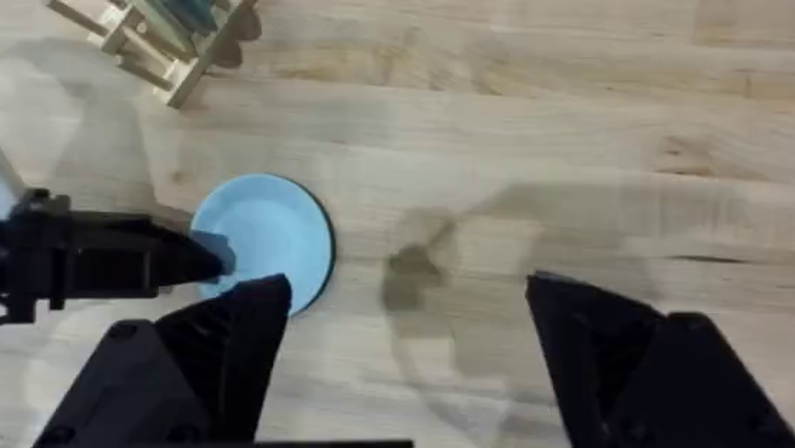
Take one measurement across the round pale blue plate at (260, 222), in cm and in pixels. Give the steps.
Real span ≈ 11.5 cm
Opposite edges: (192, 226), (334, 255)
Apparent span = √((334 - 192)² + (255 - 226)²) = 145 px
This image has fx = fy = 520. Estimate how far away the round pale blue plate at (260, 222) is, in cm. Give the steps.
Distance = focal length × real span / apparent span = 520 × 11.5 / 145 = 41.2 cm
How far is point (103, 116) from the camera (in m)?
0.423
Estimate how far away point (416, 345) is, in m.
0.400
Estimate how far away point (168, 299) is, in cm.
42.2
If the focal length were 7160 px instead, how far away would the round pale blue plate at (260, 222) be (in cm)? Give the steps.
Distance = focal length × real span / apparent span = 7160 × 11.5 / 145 = 567.9 cm
